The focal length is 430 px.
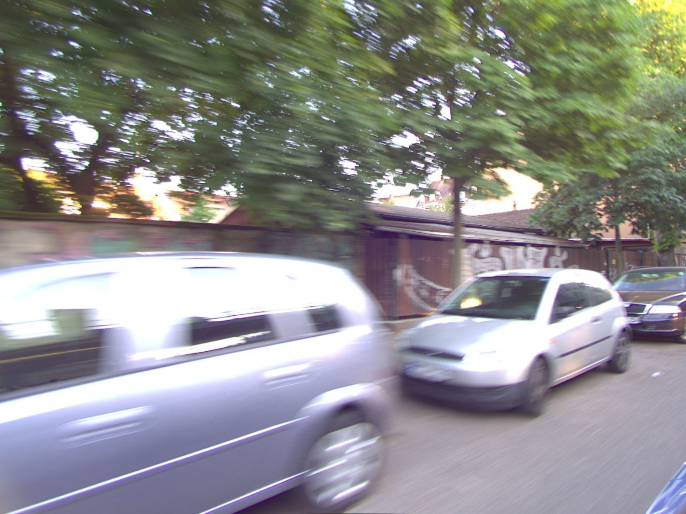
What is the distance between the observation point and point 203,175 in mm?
5656

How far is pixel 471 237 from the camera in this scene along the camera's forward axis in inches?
451

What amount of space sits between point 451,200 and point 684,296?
4.65 metres

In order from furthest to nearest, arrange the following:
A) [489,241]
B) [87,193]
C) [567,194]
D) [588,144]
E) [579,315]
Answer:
[567,194] > [489,241] > [588,144] > [87,193] > [579,315]

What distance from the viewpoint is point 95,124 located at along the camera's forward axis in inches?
195

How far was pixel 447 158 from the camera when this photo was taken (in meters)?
6.98

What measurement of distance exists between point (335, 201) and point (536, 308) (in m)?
2.88

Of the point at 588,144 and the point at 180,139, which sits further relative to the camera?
the point at 588,144

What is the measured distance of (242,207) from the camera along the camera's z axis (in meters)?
5.67

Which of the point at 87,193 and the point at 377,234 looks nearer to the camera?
the point at 87,193

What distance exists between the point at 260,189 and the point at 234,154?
62 centimetres

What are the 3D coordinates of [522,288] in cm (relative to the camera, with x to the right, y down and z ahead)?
(258, 44, 605)

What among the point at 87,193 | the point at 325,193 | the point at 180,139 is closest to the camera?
the point at 180,139

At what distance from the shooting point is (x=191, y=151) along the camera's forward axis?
535 cm

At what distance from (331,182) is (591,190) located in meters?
11.9

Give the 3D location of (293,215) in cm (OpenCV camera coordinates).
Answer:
(-68, -55, 583)

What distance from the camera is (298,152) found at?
5.03 metres

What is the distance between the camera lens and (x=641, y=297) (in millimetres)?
7979

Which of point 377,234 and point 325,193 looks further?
point 377,234

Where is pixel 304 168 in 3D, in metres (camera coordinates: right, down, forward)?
(-0.52, -1.15, 5.79)

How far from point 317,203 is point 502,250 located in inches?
295

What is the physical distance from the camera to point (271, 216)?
218 inches

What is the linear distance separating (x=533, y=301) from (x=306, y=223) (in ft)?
11.9
